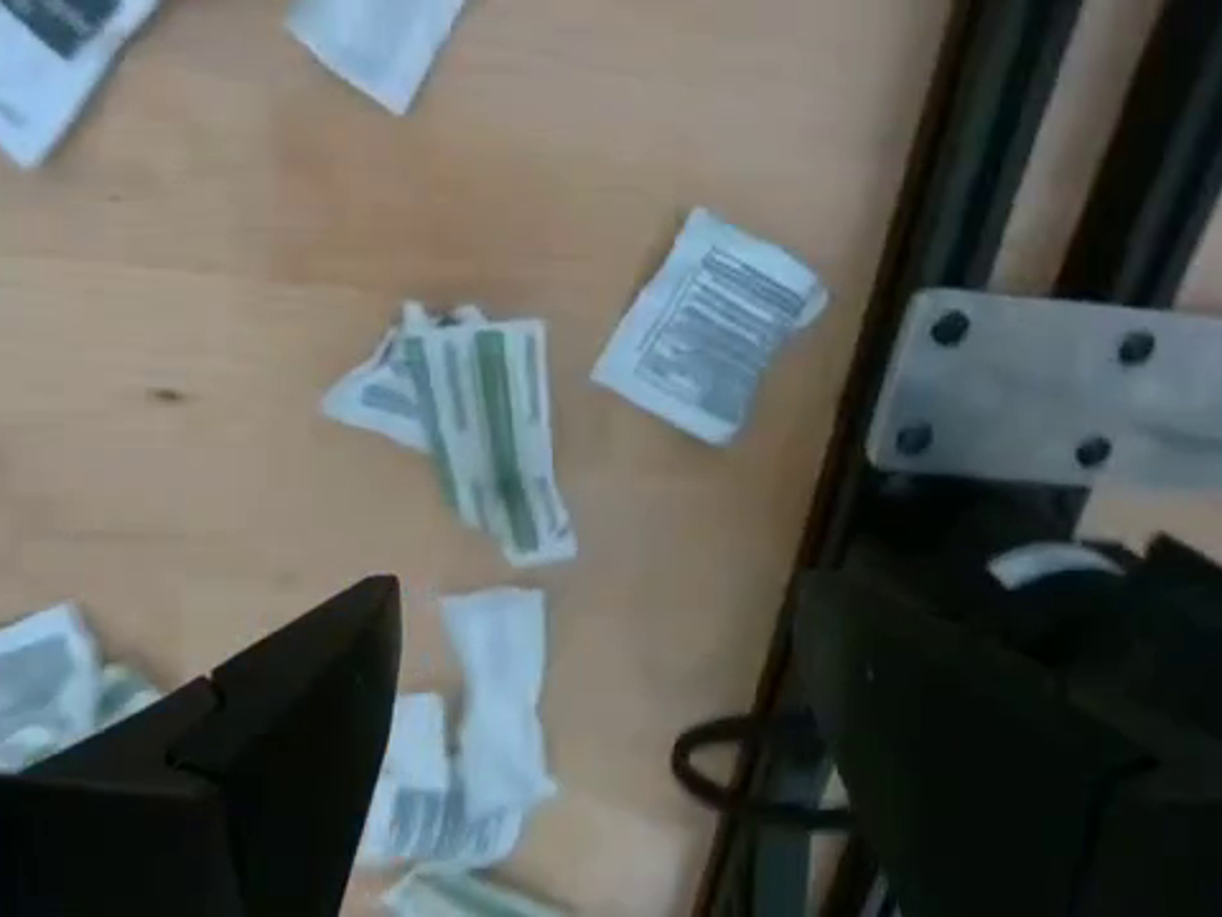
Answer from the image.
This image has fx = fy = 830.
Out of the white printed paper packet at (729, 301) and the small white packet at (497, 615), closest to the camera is the white printed paper packet.
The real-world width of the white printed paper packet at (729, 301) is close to 4.1 centimeters.
